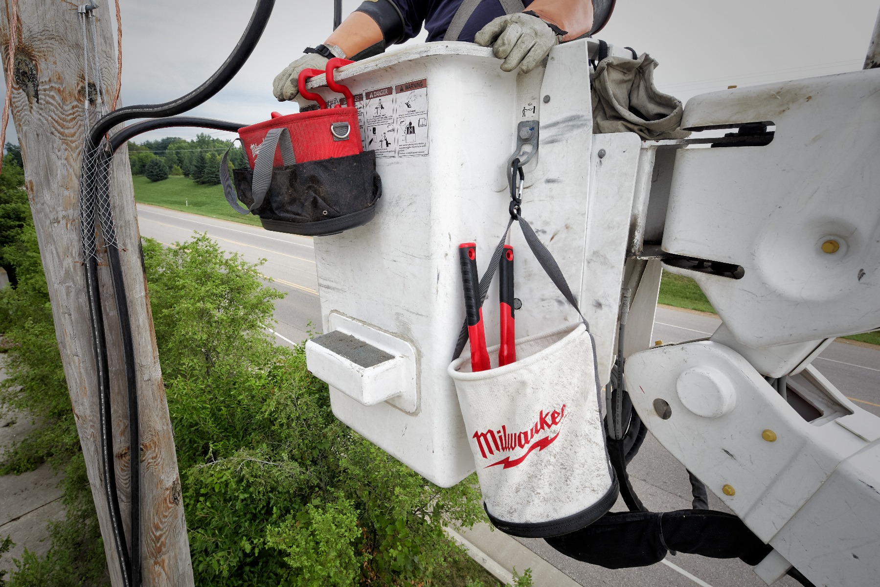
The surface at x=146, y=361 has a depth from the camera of 1.55 metres.
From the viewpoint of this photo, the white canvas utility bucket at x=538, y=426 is 1.17 metres away.
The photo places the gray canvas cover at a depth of 1.18 metres.
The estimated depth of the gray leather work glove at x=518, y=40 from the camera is 1.13 metres.
